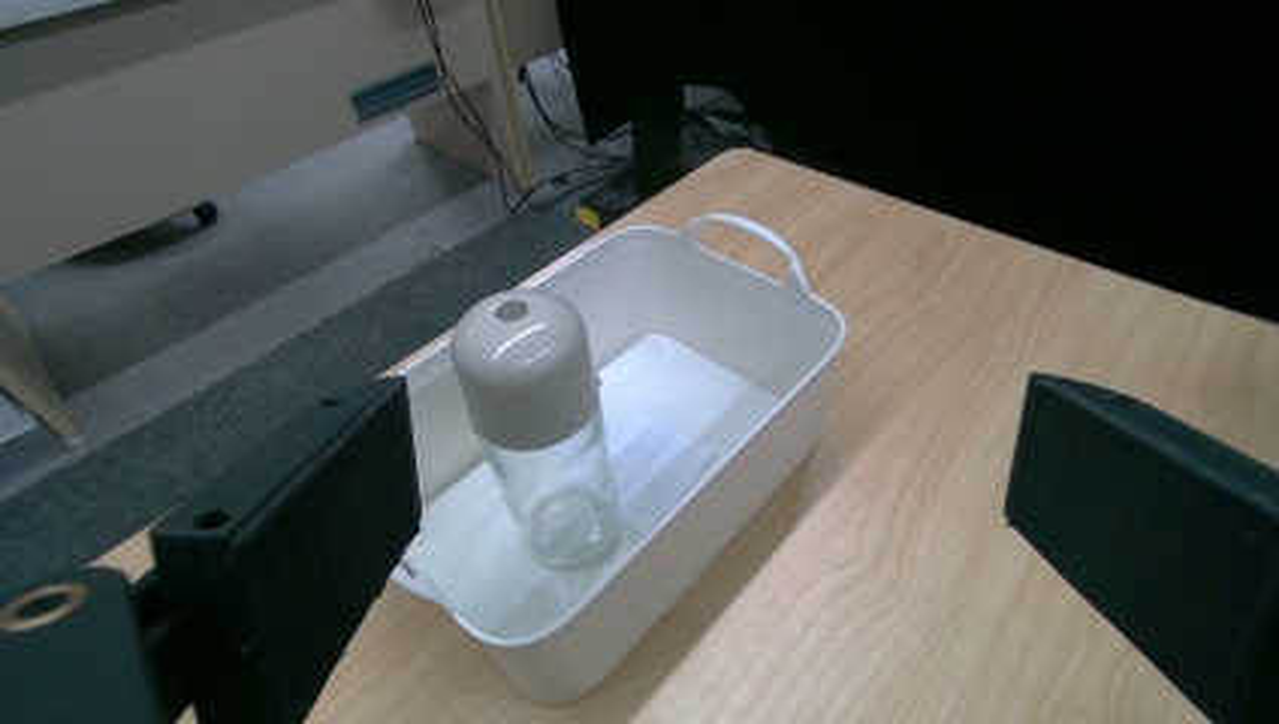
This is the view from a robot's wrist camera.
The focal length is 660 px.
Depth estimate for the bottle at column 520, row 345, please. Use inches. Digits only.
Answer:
10.5
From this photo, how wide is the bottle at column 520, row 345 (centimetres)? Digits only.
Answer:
5.4
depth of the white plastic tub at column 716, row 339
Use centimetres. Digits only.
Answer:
46.0
